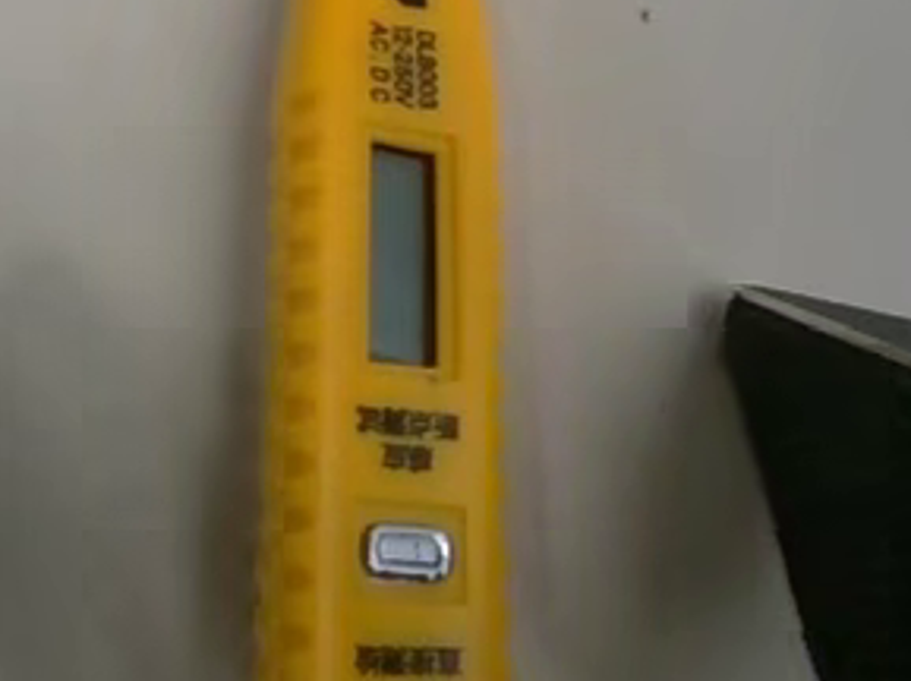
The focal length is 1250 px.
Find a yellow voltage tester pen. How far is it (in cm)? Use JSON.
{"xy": [373, 247], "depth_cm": 9.2}
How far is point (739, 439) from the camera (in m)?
0.102
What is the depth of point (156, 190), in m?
0.109
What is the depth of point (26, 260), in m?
0.109
